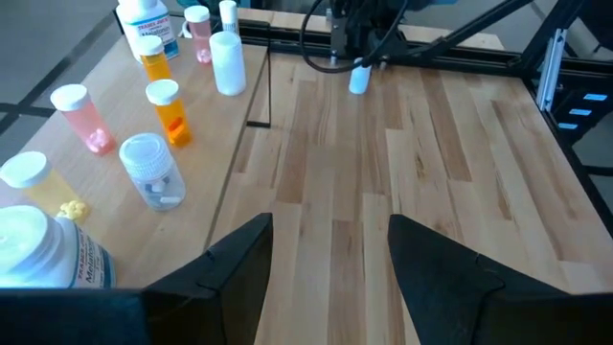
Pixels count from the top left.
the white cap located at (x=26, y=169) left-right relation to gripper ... Left
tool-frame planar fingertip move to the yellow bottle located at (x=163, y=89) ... 13.8cm left / 3.4cm up
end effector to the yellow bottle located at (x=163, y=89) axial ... 18.2cm
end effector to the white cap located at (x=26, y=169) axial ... 9.8cm
